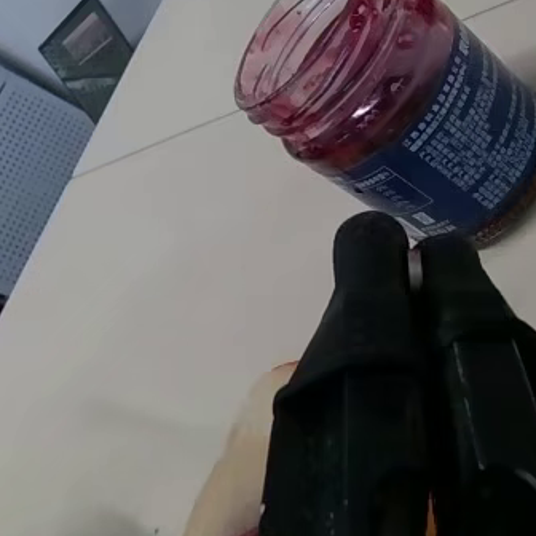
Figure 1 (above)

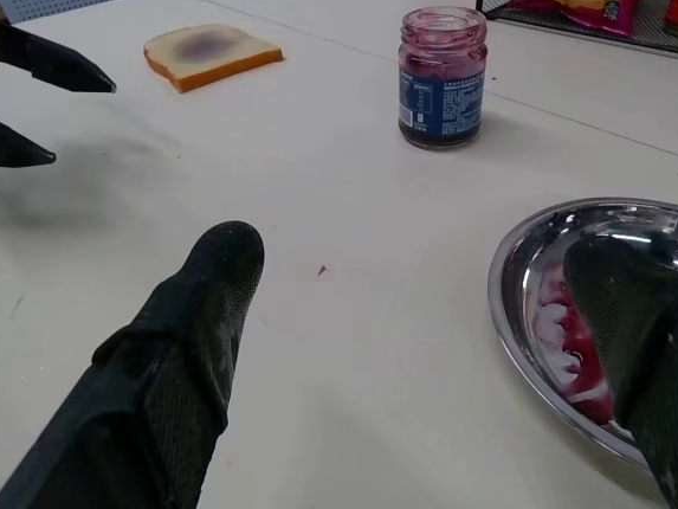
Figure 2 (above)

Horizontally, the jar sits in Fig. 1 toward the right.
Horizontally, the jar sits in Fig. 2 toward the right.
